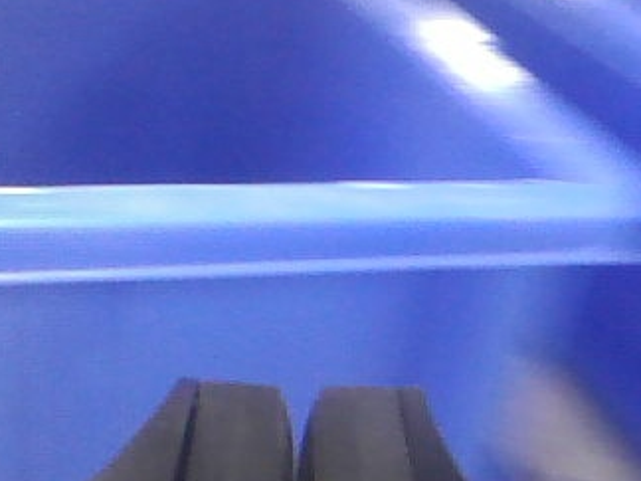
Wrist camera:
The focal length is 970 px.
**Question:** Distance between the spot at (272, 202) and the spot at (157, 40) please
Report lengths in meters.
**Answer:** 0.32 m

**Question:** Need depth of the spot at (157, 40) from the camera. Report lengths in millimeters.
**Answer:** 525 mm

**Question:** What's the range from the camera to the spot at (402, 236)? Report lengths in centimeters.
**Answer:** 24 cm

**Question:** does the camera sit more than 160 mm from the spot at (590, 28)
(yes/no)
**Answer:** yes

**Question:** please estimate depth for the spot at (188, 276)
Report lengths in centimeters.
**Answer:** 22 cm

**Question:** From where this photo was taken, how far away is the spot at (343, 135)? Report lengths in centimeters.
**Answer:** 48 cm

